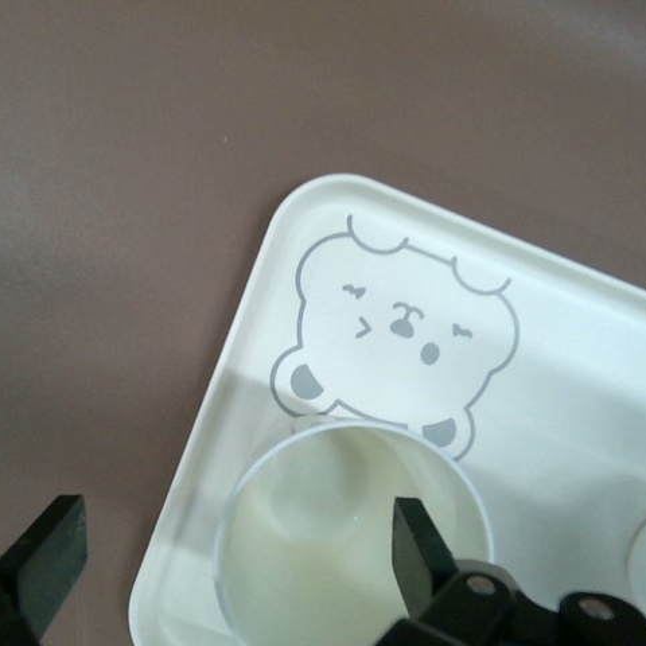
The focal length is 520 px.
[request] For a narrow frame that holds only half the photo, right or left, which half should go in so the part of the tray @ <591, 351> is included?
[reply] Right
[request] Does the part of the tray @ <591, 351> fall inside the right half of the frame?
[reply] Yes
